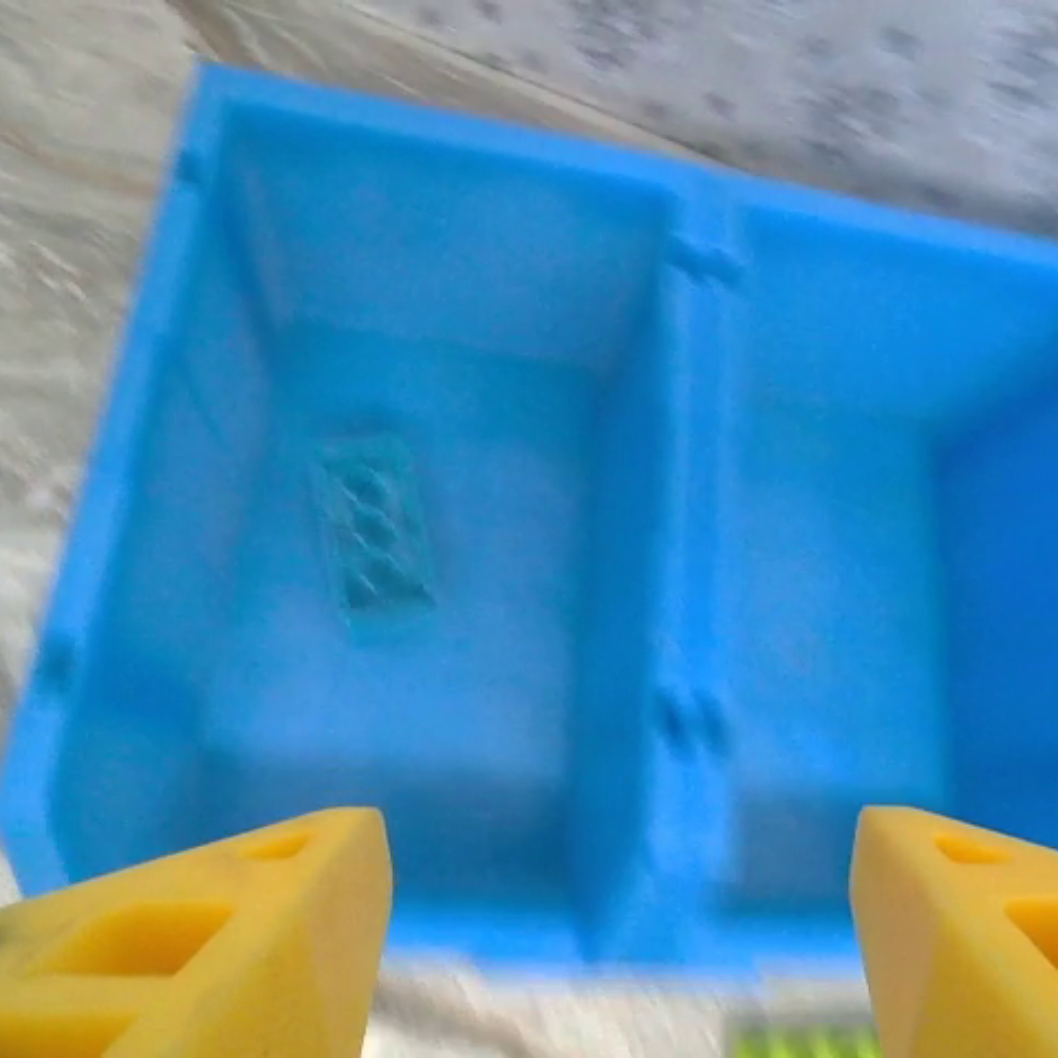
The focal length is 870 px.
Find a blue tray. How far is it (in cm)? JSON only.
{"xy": [605, 512], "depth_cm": 31.0}
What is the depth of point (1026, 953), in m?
0.061
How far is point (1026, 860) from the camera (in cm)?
7.5
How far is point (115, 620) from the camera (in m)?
0.203
